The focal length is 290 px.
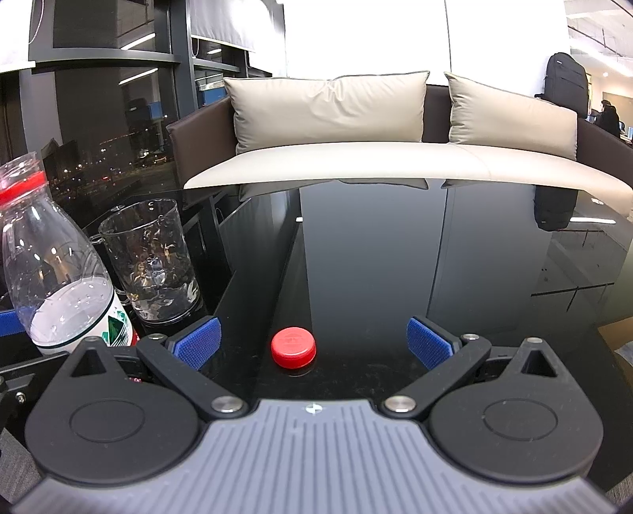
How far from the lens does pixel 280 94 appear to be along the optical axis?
1294mm

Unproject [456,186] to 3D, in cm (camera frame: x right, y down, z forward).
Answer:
(30.2, -14.0, 56.8)

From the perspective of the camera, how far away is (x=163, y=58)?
1.70 meters

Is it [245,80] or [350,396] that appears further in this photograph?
[245,80]

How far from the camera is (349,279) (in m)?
0.31

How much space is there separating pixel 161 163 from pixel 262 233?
2105 millimetres

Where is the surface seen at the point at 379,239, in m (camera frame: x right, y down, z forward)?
(0.087, -0.017, 0.386)

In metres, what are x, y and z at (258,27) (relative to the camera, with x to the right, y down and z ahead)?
(-0.815, -3.282, 3.327)

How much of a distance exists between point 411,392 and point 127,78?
7.524 ft

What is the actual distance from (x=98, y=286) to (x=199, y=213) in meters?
0.39

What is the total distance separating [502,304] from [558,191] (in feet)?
1.87

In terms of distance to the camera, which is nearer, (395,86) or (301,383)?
(301,383)

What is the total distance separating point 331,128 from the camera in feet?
4.38

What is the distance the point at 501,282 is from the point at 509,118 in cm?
150.2

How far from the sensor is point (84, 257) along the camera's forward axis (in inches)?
5.99

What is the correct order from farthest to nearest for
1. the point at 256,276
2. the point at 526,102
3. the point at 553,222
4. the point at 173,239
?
the point at 526,102, the point at 553,222, the point at 256,276, the point at 173,239

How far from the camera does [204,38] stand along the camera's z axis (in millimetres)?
2059

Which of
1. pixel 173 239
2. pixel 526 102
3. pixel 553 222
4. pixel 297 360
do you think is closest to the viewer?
pixel 297 360

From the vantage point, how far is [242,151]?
147.3 cm

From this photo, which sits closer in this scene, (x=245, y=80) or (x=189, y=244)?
(x=189, y=244)

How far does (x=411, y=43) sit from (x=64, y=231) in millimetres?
1867

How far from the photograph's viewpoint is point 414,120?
136.5 cm

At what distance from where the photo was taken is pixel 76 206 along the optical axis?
1208 mm
